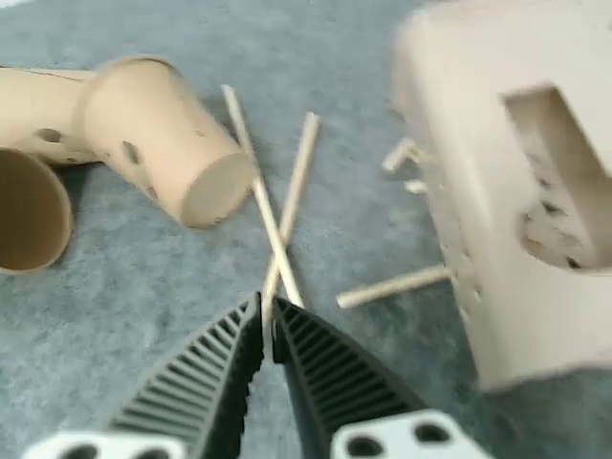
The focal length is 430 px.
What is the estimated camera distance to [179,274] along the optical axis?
0.806 ft

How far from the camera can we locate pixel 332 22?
0.31 m

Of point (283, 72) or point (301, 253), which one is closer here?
point (301, 253)

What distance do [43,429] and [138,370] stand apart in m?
0.06

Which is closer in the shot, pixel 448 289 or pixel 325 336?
pixel 325 336

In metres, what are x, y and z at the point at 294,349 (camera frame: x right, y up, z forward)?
(-0.002, -0.028, 0.102)

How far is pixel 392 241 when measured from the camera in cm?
23.1

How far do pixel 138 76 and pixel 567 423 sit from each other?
0.848ft

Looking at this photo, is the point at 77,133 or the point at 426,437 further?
the point at 77,133

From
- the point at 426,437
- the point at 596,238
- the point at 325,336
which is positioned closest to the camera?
the point at 426,437

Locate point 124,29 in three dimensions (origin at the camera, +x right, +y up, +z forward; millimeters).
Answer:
(-147, 165, 354)

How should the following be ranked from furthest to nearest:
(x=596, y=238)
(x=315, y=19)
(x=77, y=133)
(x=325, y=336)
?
(x=315, y=19), (x=77, y=133), (x=596, y=238), (x=325, y=336)

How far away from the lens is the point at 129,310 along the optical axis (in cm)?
24.2

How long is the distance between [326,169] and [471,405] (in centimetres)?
14.5

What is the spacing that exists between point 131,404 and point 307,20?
303mm

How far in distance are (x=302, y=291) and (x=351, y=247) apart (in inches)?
1.40

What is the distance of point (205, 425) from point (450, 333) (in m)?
0.15

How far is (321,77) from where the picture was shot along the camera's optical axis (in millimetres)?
291

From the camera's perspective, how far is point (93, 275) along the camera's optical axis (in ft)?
0.84

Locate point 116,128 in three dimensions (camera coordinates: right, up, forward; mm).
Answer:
(-98, 54, 227)

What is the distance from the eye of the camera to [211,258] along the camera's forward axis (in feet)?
0.81

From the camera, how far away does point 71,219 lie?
276 mm

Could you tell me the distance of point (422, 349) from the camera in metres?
0.20
